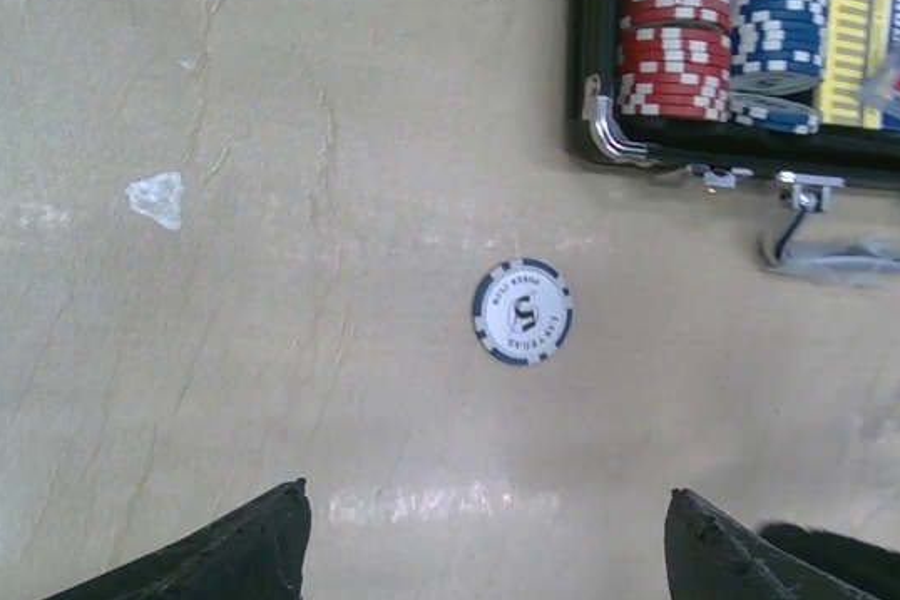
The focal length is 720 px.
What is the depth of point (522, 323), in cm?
27.3
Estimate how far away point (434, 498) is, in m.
0.271
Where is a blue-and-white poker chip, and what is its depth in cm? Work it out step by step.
Location: (522, 308)
Edge pixels: (521, 259), (521, 365)
Span in the image = 365 - 259 = 106 px
Actual span ≈ 4.0 cm
Depth = focal length * actual span / span in the image = 720 * 4.0 / 106 = 27.2 cm
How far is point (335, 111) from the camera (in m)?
0.237
